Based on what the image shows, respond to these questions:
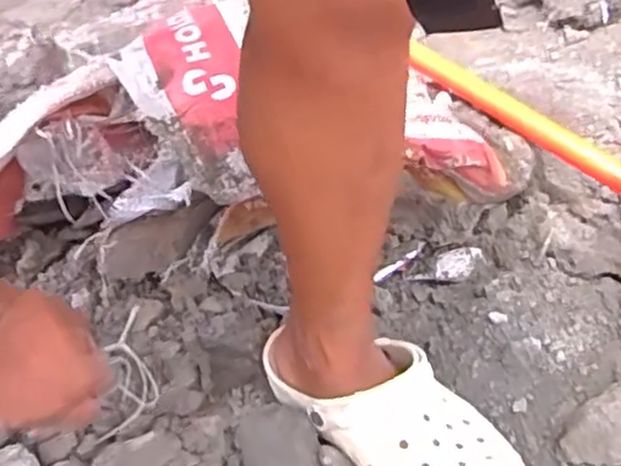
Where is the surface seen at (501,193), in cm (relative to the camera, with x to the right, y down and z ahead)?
(22.0, -4.6, 82.6)

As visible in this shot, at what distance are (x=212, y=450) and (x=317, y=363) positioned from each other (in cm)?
13.6

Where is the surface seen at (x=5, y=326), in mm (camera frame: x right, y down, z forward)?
(-205, 63, 501)

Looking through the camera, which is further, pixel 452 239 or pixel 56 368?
pixel 452 239

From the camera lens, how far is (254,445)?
0.70 meters

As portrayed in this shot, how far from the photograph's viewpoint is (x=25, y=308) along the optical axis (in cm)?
50.8

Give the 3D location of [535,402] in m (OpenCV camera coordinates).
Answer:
(0.230, 0.172, 0.743)

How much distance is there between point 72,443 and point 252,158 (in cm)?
33.6

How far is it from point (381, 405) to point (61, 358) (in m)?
0.28

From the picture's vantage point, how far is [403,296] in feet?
2.90

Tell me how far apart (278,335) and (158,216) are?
0.600ft

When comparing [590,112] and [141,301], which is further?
[590,112]

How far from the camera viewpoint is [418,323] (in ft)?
2.73

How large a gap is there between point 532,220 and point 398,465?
354mm

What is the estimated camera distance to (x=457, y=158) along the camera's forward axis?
2.506ft

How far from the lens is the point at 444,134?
2.490 feet

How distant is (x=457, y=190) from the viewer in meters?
0.84

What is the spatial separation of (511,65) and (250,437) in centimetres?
79.3

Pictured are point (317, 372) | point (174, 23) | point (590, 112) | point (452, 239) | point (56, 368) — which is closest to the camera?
point (56, 368)

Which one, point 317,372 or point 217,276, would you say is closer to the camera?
point 317,372

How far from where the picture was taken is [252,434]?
0.70m

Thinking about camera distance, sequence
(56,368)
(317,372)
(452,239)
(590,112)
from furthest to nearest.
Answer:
(590,112)
(452,239)
(317,372)
(56,368)

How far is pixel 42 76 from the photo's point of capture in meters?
1.18
